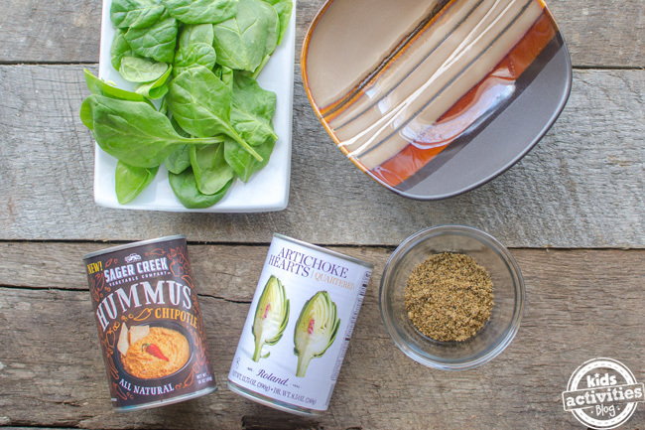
**what is distance of the point at [487, 253] to the camera
In centimeters, please. No need to be exact. Answer in JSON.**
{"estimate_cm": 47}

**Work out how far the spinach leaf at [133, 130] is from the camera's viewpoint. In centimeters, please. No need to be exact. Answer in JSON.**
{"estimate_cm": 42}

**Distance between the glass bowl rim at [489, 245] and the spinach leaf at [133, 130] please
In centimeters, please. No need to be exact. Answer in JSON.**
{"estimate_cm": 26}

**Estimate the camera's range to the small glass bowl. In centimeters, please. No need to be exact. Answer in JSON.**
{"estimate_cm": 47}

**Estimate how far from the lens the point at [551, 188] is. In centimeters, please. No need to be exact. Answer in JSON.**
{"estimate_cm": 49}

**how far away is the glass bowl rim at [489, 245] from the camera in this shot
In centimeters, please. No need to be exact. Answer in JSON.**
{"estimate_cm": 47}

